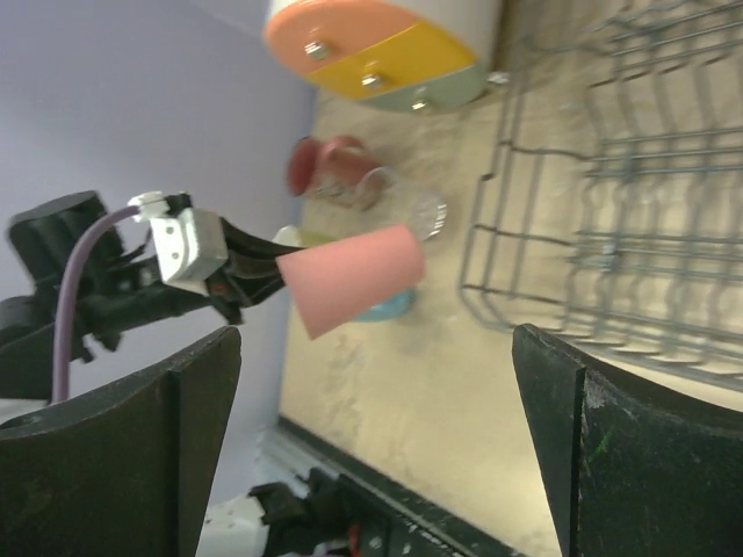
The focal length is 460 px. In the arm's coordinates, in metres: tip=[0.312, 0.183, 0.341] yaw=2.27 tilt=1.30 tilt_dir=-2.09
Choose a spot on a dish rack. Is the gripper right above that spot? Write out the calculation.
Dish rack: at (605, 238)
Spot straight below the gripper: (713, 365)
Gap right in the image: about -0.065 m
Gap up in the image: about 0.120 m
Image right, in the arm's axes = (cos(yaw), sin(yaw)) = (cos(2.27), sin(2.27)) = (-0.644, 0.765)
Image up, in the arm's axes = (-sin(yaw), cos(yaw)) = (-0.765, -0.644)
Move = gap right * image right + gap up * image up = -0.065 * (-0.644, 0.765) + 0.120 * (-0.765, -0.644) = (-0.050, -0.127) m
Target = tip + move = (0.312, 0.183) + (-0.050, -0.127) = (0.262, 0.056) m
Length of the move = sqrt((-0.050)^2 + (-0.127)^2) = 0.136 m
Lined up (within 0.02 m)? 0.136 >= 0.02, so no
